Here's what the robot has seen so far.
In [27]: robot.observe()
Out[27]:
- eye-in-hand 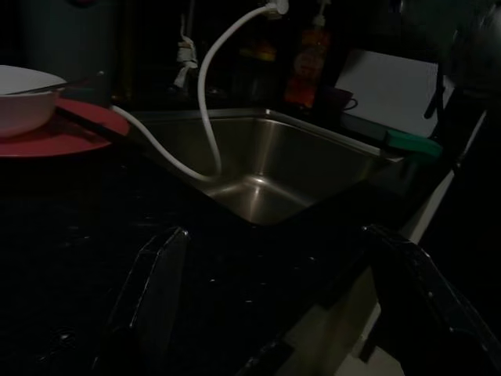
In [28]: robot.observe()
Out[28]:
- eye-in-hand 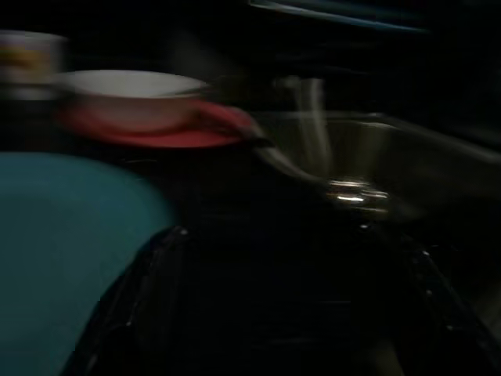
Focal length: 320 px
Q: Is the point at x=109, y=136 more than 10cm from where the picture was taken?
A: yes
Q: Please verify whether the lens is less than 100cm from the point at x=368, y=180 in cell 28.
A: yes
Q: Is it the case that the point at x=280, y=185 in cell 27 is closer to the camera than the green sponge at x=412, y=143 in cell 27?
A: no
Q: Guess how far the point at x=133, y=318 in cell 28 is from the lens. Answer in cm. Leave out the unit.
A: 6.8
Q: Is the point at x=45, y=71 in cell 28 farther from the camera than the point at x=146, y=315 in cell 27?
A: yes
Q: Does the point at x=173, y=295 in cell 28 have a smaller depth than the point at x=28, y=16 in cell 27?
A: yes
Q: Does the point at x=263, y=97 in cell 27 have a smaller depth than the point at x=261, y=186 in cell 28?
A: no
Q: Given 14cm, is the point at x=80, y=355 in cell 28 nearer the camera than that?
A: yes
